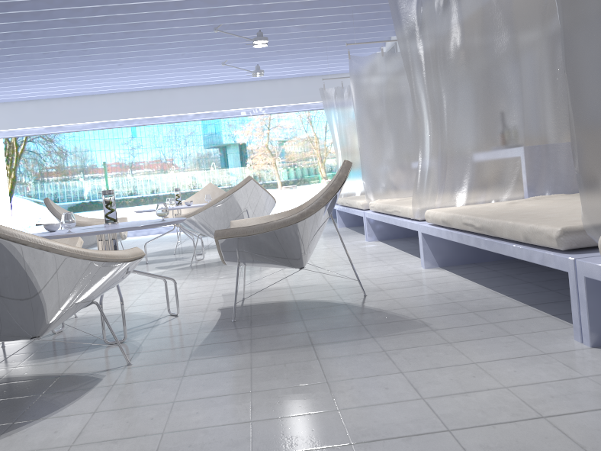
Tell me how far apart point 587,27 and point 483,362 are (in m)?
1.21

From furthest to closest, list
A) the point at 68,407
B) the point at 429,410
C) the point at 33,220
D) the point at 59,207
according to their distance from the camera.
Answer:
the point at 33,220 > the point at 59,207 > the point at 68,407 > the point at 429,410

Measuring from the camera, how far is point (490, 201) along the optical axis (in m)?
4.60

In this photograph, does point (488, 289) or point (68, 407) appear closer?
point (68, 407)

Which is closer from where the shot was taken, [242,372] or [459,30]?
[242,372]

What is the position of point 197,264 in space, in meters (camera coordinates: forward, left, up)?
(6.26, 0.95, -0.36)

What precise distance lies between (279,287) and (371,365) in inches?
80.0

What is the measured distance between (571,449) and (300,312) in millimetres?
2029

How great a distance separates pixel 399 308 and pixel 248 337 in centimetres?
77

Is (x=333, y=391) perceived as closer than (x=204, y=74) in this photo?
Yes

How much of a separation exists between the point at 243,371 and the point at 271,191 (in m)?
11.0

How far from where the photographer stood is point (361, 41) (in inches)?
361

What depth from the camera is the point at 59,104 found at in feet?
37.2

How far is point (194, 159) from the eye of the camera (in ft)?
43.6

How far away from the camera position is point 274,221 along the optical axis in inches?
130

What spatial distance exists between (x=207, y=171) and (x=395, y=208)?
27.6 ft

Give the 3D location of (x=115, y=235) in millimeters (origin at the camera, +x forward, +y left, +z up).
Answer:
(3504, 950, -50)

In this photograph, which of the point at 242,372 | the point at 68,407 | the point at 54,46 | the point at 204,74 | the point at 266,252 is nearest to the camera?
the point at 68,407

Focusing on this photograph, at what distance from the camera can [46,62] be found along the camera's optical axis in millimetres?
8545

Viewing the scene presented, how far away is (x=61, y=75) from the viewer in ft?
31.4

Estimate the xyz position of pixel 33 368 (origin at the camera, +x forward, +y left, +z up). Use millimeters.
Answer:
(2882, 1118, -596)

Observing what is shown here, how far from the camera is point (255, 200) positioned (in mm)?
5936

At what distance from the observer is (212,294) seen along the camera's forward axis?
4.39 meters
